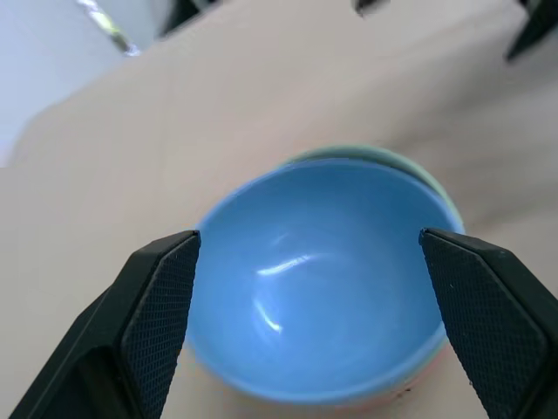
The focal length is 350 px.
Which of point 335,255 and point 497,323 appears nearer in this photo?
point 497,323

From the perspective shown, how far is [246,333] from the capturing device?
0.189 metres

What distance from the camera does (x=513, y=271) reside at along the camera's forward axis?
0.228 ft

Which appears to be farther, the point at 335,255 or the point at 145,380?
the point at 335,255

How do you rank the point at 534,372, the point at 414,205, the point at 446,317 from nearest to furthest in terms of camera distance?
the point at 534,372
the point at 446,317
the point at 414,205

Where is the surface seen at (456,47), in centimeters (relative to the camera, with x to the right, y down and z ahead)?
(15.3, -14.1, 29.3)

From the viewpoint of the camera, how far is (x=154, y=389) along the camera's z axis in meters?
0.068

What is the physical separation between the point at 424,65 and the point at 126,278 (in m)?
0.312

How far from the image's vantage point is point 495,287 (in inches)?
2.66

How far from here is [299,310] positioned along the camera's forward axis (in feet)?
0.668

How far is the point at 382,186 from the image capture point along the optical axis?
18.7 cm

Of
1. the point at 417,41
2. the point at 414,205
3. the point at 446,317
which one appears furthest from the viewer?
the point at 417,41

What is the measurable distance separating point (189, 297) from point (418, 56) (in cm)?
30.9

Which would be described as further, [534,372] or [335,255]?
[335,255]

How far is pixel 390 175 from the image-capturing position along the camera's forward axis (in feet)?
0.594

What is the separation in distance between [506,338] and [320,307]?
0.465 feet

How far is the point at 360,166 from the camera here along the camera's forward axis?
0.190 metres

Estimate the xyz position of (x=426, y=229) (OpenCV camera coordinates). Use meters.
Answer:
(0.045, 0.006, 0.103)

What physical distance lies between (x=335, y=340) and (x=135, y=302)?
146 mm

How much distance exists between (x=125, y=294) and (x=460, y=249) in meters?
0.075

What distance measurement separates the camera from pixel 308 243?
0.217 meters

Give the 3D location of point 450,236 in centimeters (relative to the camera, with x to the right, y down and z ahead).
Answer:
(4.5, 0.7, 9.1)

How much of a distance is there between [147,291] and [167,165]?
0.356 metres
